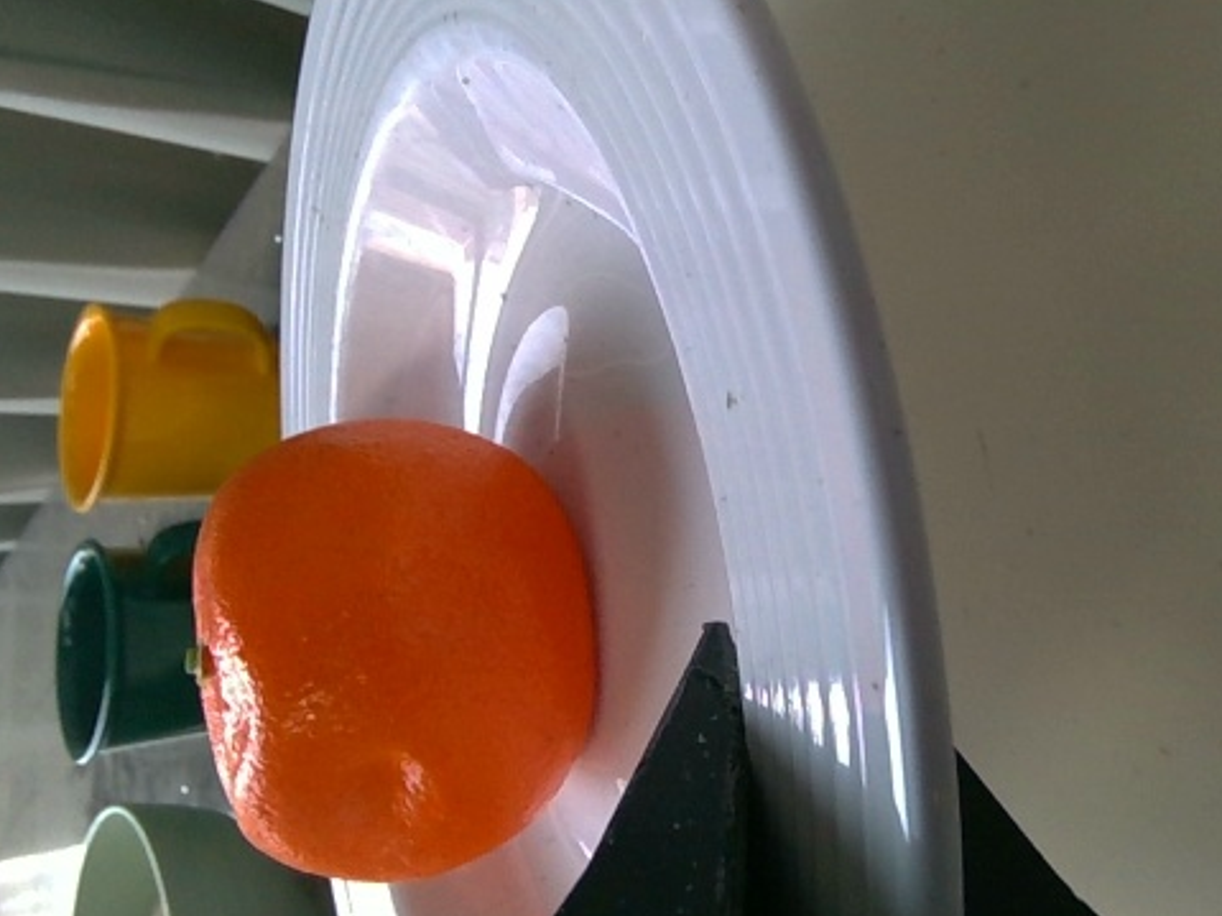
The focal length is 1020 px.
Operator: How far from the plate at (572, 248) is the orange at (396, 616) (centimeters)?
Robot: About 6.0 centimeters apart.
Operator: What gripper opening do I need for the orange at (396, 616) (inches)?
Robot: Maybe 2.1 inches.
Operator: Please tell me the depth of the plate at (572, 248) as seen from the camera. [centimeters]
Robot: Approximately 15.5 centimeters.
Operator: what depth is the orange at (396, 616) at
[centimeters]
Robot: That's 13.5 centimeters.
